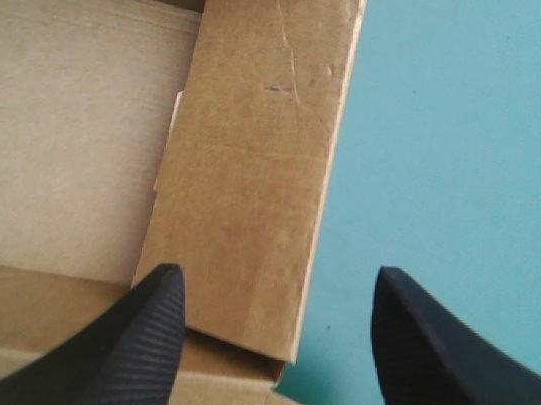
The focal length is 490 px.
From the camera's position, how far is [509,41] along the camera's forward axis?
1.221 ft

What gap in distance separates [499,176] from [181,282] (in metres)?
0.313

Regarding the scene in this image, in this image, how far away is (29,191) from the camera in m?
0.302

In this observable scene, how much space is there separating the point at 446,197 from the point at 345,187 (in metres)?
0.075

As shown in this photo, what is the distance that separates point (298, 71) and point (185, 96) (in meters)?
0.071

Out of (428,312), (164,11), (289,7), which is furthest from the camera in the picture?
(164,11)

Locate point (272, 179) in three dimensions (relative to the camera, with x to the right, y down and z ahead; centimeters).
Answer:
(0.1, -1.0, 22.4)

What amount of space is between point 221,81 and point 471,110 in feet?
0.662

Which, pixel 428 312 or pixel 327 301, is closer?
pixel 428 312

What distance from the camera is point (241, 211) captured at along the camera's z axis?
228mm

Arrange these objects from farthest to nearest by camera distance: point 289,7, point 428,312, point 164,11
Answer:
point 164,11 → point 289,7 → point 428,312

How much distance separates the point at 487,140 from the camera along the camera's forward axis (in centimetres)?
36.4

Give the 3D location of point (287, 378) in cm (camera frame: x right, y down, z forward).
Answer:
(1.1, 11.2, 32.7)

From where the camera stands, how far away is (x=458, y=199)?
35.7 cm

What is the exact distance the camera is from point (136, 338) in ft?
0.286

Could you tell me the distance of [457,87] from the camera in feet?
1.188

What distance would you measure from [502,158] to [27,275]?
32.6 cm

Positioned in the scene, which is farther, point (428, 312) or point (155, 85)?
point (155, 85)

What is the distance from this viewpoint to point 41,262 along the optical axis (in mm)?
301

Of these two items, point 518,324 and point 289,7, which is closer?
point 289,7

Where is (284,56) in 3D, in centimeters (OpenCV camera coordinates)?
(0.7, -7.3, 24.3)

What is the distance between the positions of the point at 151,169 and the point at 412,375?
9.81 inches

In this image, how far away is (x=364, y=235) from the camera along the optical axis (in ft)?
1.125
